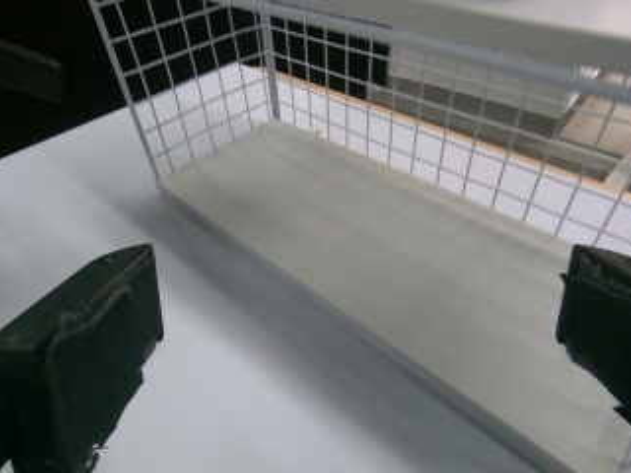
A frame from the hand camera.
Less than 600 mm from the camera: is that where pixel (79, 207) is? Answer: Yes
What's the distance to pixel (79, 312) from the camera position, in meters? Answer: 0.065 m.
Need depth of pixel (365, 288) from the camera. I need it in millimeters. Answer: Roughly 290 mm.
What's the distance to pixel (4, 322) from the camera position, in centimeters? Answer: The camera is 31.0 cm from pixel (4, 322).
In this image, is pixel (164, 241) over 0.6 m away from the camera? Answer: No
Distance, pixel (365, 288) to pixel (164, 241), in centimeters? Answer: Roughly 18.0 cm in a straight line.
